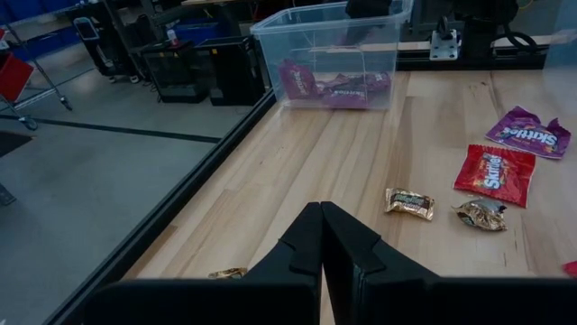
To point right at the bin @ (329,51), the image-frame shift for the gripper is up.
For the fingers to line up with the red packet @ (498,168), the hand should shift 23.1cm to the right.
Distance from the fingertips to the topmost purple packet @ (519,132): 41.4cm.
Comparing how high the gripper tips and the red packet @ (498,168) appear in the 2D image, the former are lower.
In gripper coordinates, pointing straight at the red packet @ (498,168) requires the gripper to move down.
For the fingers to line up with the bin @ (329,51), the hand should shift 5.0cm to the right.
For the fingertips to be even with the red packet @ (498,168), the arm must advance 21.9cm.
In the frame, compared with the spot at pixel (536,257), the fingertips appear higher.
